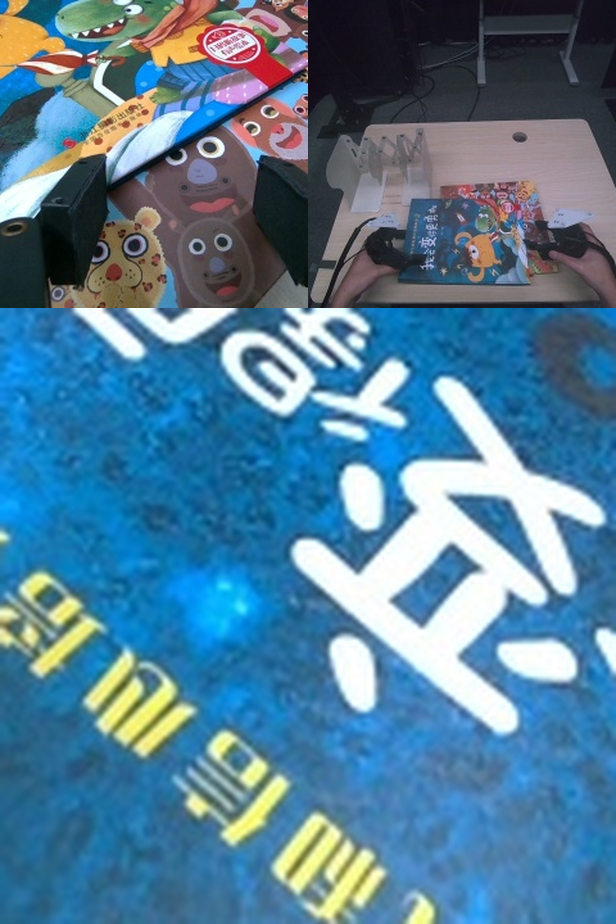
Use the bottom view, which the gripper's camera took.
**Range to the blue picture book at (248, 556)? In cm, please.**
Roughly 9.0 cm from the viewpoint.

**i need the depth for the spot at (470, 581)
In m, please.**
Roughly 0.098 m from the viewpoint.

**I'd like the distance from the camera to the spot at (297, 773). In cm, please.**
Its depth is about 8.0 cm.

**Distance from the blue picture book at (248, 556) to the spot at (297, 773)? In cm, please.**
About 2.0 cm apart.

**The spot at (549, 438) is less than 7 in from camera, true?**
Yes

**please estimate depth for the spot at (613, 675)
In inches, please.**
I'd estimate 3.9 in.

